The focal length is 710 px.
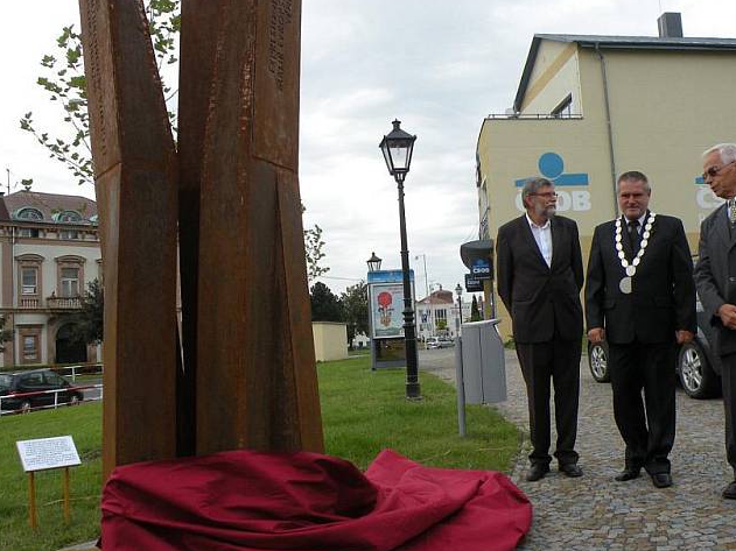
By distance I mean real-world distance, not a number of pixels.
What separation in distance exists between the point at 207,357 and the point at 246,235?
0.62 m

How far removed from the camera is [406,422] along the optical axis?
8134 millimetres

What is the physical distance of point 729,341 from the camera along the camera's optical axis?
3957mm

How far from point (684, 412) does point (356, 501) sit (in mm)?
5296

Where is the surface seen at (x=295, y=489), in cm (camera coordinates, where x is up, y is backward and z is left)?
(-93, -308, 31)

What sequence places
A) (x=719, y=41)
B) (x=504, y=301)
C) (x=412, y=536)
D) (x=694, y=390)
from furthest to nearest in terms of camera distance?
(x=719, y=41) → (x=694, y=390) → (x=504, y=301) → (x=412, y=536)

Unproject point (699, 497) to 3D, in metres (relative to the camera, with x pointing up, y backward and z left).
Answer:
(-1.28, -3.95, -1.90)

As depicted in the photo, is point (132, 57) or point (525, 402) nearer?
point (132, 57)

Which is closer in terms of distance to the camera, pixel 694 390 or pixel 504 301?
pixel 504 301

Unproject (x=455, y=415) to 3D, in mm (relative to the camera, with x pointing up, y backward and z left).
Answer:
(-1672, -8369, -1046)

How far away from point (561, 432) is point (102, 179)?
338cm

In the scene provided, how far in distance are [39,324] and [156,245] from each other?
5712cm

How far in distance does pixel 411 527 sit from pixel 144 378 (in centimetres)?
141

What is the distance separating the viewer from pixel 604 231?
192 inches

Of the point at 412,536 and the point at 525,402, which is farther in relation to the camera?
the point at 525,402

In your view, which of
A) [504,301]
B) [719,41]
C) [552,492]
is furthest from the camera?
[719,41]

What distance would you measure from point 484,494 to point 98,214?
8.21 ft

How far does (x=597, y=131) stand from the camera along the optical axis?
29411 mm

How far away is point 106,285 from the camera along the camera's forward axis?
339cm

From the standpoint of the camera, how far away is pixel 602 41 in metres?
29.7

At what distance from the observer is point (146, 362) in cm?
334

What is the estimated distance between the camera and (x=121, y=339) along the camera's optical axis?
129 inches

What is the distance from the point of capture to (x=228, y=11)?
3527 millimetres
